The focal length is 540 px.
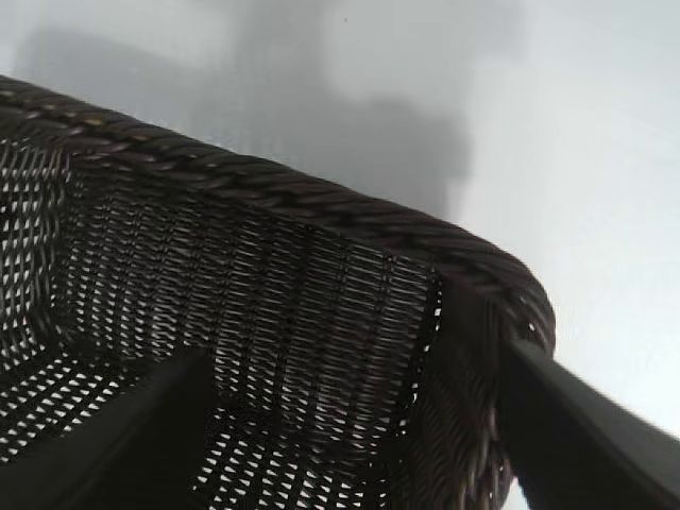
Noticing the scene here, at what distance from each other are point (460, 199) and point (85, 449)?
24.8 centimetres

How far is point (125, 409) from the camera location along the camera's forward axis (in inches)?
3.53

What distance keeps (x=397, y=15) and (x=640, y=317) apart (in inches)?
8.08

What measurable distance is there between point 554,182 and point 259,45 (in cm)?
18.7

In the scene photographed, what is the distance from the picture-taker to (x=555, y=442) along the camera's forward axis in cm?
9.4

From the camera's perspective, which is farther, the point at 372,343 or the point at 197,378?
the point at 372,343

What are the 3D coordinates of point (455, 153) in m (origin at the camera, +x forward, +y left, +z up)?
(0.299, -0.061, 0.049)

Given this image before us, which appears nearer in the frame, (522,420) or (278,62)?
(522,420)

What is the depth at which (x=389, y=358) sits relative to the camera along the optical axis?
0.989 feet

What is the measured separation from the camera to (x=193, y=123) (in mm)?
338

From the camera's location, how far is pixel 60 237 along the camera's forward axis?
34.7 cm

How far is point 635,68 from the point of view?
276 mm

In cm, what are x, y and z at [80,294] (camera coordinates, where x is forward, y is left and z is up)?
(34.8, 16.7, -3.3)

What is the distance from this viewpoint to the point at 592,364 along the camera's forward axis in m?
0.282

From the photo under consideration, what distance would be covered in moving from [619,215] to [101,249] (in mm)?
302

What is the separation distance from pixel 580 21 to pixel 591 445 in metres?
0.262

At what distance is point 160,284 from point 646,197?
0.903ft

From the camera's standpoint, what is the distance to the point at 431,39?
0.991 ft

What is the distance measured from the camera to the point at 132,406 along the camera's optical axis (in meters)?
0.091

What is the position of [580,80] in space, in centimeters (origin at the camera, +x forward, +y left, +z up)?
(28.3, -12.2, 8.4)
